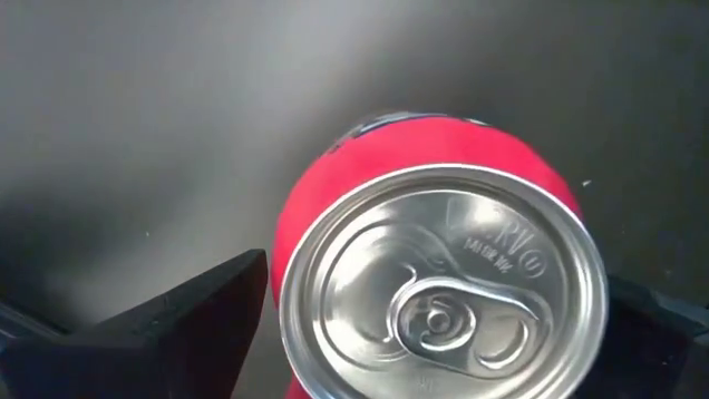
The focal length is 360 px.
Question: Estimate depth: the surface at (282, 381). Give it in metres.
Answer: 0.215 metres

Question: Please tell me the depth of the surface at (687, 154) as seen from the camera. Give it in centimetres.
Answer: 17.0 centimetres

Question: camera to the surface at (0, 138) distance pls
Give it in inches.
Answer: 7.3 inches

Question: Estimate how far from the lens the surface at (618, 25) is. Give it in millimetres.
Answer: 157 millimetres

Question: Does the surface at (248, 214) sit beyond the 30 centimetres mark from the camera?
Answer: Nope

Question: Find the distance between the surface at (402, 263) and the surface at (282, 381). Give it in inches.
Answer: 7.2 inches

